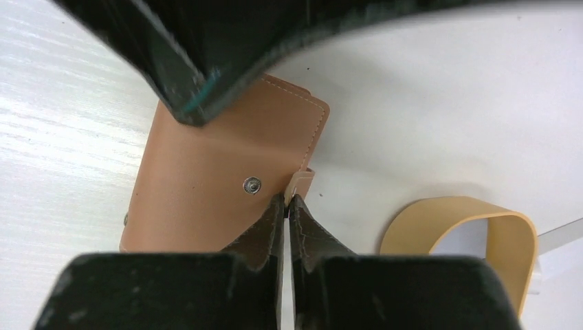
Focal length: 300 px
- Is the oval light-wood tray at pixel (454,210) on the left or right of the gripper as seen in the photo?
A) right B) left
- A) right
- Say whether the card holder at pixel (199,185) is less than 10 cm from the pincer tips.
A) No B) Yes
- B) Yes
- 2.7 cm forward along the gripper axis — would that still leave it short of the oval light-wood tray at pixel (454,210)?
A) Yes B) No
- B) No
